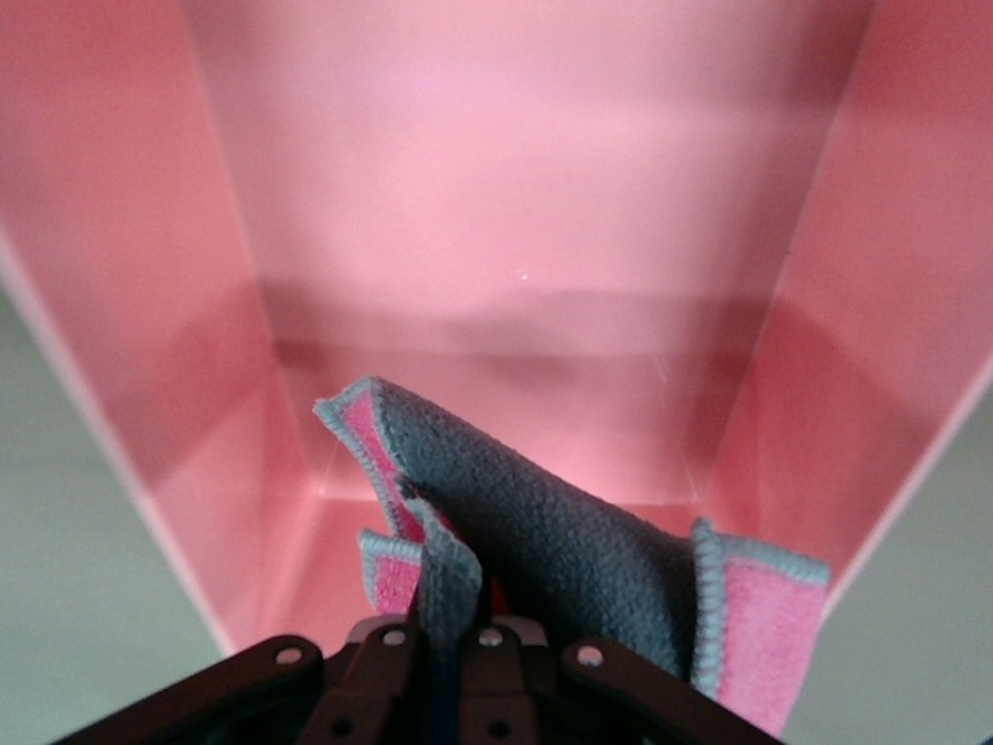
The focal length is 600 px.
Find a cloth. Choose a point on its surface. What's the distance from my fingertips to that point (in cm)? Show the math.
Where the fingertips would meet: pixel (461, 593), depth ≈ 16.4 cm
Cloth: pixel (716, 606), depth ≈ 12.4 cm
Forward = object depth - fingertip depth = 12.4 - 16.4 = -4.0 cm
Right of the fingertips ≈ 5.6 cm
Down from the fingertips ≈ -1.2 cm
Total distance = √(forward² + right² + down²) = √((-4.0)² + 5.6² + (-1.2)²) = 7.0 cm
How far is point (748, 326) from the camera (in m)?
0.269
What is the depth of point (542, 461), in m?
0.327
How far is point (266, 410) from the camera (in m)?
0.275
